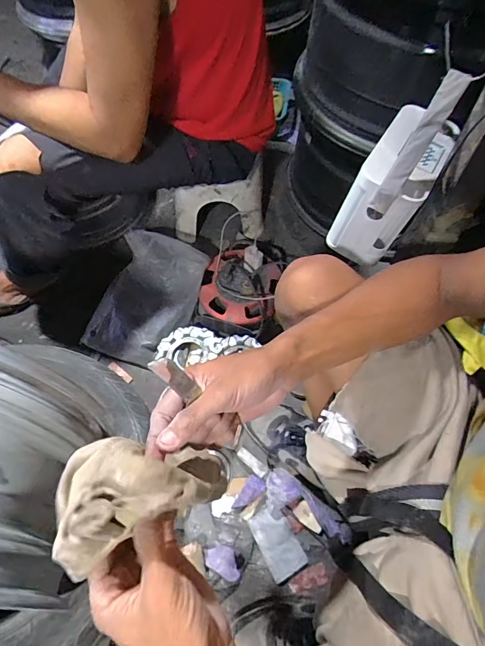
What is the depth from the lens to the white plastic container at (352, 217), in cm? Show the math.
Edges: (424, 109), (344, 257)
True size parallel to the image plane ≈ 27.8 cm
Size in the image = √((424 − 344)² + (257 − 109)²) = 168 px
Focal length ≈ 380 px
Depth = focal length × true size ÷ size in the image = 380 × 27.8 ÷ 168 = 62.9 cm
